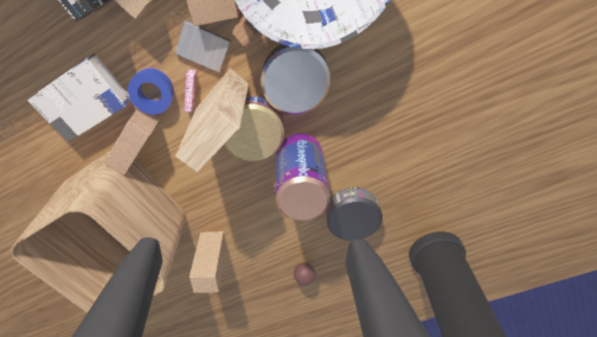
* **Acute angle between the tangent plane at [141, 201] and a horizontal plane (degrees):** 90
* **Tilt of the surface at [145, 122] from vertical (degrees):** 0
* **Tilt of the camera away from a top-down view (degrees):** 31
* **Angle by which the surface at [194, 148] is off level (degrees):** 1
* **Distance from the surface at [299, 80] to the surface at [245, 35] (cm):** 9
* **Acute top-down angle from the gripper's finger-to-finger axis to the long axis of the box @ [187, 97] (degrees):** 81
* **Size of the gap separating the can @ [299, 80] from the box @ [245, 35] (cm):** 3
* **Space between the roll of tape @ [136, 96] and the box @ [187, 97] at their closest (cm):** 2
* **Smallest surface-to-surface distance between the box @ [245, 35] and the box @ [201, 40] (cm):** 2
